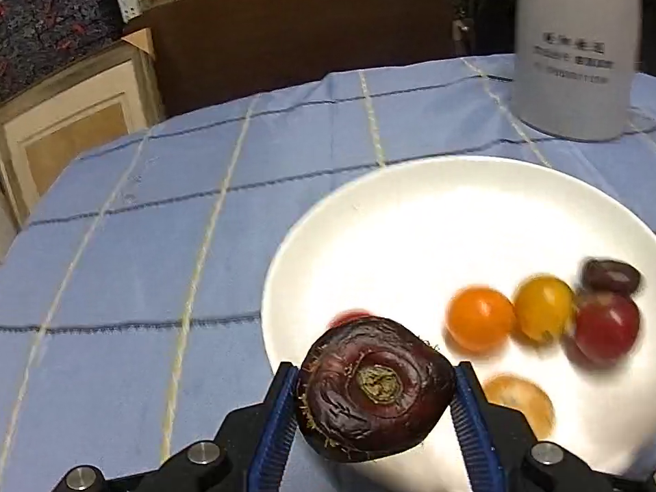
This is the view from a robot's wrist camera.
If I put my fingers on the left side of the red tomato @ <609, 321>, from the camera's view, are they between the red tomato @ <609, 321> and the small orange tomato @ <480, 318>?
A: no
B: yes
B: yes
Turning the camera which way, left or right, would succeed in moving the white jug toward the centre of the frame?
A: right
B: left
A: right
Suppose the frame were flipped horizontally; would the dark fruit @ <373, 389> then be rightward of the white jug?
A: no
B: yes
B: yes
If the robot collected items in top-down order as shown in the photo, which of the white jug or the dark fruit @ <373, 389> would be collected later?
A: the white jug
B: the dark fruit
B: the dark fruit
In this frame rotated by 180 degrees, is the dark fruit @ <373, 389> to the left or right of the red tomato @ <609, 321>?
A: right
B: left
A: right
